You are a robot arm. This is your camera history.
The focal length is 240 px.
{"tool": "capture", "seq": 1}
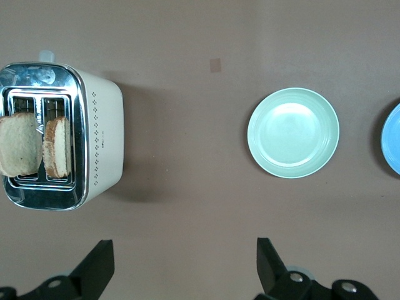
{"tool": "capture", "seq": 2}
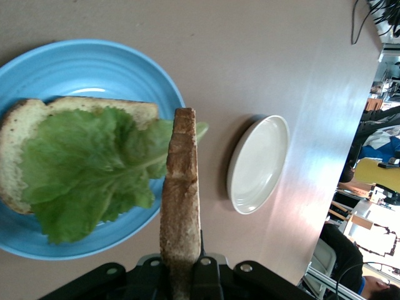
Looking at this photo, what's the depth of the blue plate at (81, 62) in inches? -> 7.6in
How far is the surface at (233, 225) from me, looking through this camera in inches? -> 19.8in
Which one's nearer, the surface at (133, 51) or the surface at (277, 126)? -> the surface at (133, 51)
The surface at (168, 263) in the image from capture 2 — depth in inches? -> 4.5in
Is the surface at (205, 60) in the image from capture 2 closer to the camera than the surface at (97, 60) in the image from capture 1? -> yep
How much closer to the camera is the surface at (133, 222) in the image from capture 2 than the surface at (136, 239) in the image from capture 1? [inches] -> 13.3in
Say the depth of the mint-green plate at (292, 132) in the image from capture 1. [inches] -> 21.4in
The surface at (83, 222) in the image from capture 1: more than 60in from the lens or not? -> nope
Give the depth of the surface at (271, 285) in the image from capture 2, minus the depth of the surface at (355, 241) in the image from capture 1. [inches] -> -18.8in
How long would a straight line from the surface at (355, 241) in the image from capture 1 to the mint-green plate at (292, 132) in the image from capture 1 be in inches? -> 12.1in
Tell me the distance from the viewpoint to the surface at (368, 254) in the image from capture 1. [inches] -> 22.8in
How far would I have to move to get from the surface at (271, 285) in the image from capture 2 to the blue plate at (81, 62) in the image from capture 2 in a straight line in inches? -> 8.0in
